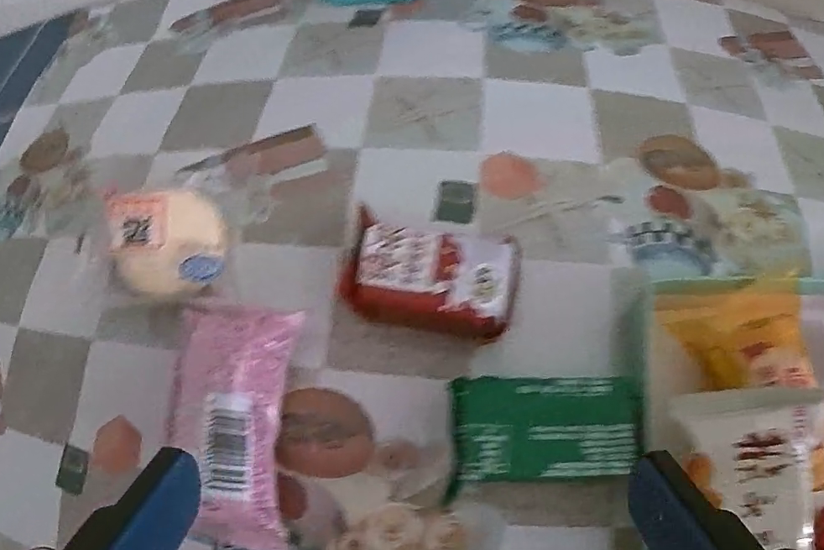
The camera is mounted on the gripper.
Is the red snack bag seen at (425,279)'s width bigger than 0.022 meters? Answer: yes
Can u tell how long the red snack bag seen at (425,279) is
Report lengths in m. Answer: approximately 0.073 meters
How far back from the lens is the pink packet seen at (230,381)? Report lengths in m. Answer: approximately 0.193 meters
